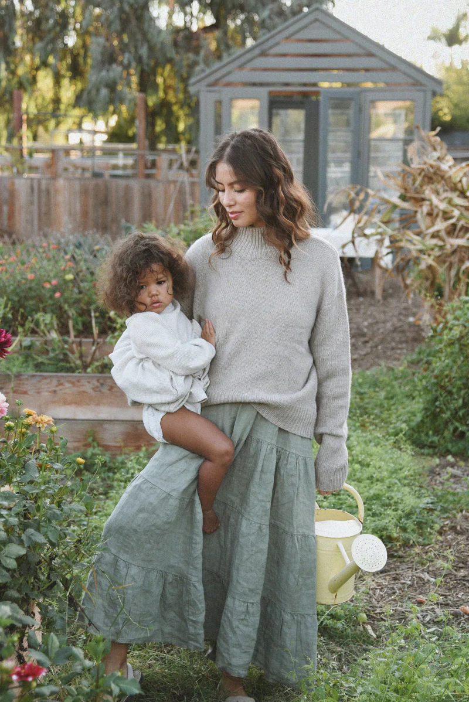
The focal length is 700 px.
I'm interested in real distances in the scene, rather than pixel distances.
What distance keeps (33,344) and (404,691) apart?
10.4 ft

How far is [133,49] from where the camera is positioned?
15.5 meters

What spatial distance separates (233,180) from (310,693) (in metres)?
1.50

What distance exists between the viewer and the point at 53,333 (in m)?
4.33

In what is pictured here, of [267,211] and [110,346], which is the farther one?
[110,346]

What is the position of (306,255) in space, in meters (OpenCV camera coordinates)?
(0.22, -0.29, 2.11)

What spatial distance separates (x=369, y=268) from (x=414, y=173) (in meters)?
4.05

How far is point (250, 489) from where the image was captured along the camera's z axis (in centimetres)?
211

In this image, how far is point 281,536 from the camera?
2.16m

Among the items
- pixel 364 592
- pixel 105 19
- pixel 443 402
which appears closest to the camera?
pixel 364 592

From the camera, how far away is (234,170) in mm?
2002

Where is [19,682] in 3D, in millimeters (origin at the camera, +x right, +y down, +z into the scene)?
(-364, 560, 1188)

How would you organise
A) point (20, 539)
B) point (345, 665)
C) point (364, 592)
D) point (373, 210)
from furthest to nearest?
point (373, 210), point (364, 592), point (345, 665), point (20, 539)

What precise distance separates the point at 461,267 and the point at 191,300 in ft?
11.0

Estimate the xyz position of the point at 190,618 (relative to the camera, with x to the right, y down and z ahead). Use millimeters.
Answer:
(-131, 800, 2102)

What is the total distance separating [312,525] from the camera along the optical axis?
2156mm

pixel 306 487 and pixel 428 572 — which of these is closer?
pixel 306 487

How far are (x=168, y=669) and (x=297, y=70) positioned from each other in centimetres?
859

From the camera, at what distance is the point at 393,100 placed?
922 centimetres

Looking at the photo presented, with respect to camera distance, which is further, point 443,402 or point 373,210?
point 373,210

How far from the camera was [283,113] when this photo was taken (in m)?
10.1

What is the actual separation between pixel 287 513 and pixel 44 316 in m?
2.70

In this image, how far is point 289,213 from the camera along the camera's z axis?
209 cm
